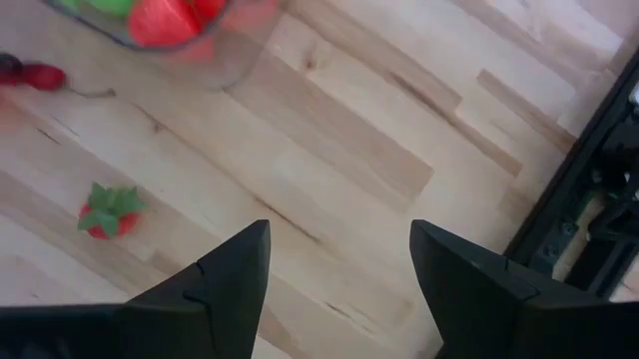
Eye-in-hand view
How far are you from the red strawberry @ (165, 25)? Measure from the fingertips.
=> 17.1 cm.
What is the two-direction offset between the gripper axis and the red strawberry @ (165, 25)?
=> Left: 10.2 cm; up: 7.4 cm.
